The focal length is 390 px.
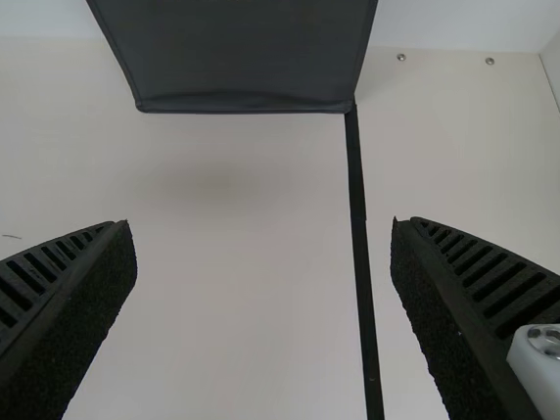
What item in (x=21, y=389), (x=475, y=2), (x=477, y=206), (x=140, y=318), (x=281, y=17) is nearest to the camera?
(x=21, y=389)

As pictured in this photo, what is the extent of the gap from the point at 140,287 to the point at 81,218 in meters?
0.116

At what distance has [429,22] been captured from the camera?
1.790 feet

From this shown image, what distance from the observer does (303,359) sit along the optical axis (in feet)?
1.326

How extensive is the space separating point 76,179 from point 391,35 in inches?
19.15

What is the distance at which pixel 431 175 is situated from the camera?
19.64 inches

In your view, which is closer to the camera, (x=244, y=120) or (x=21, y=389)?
(x=21, y=389)

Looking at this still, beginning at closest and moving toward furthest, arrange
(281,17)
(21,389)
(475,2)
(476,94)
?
(21,389) → (281,17) → (475,2) → (476,94)

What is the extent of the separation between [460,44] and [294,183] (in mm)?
357

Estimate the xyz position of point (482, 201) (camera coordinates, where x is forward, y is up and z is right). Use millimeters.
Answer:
(485, 11, 260)

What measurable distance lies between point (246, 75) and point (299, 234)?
20.3 cm

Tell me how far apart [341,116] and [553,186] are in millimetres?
299

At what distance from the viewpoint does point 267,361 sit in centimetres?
40.3

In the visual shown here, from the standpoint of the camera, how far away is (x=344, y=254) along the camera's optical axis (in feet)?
1.483

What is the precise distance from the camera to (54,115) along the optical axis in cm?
52.4

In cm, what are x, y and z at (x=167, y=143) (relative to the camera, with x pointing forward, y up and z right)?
(50.9, 8.8, -14.7)

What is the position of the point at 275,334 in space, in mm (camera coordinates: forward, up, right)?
(414, -133, -5)

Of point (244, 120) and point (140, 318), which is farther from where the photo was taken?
point (244, 120)

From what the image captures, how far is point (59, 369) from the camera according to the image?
0.254 ft

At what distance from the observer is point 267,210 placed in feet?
1.551

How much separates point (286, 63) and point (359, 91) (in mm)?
150

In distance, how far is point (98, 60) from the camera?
56.6 cm
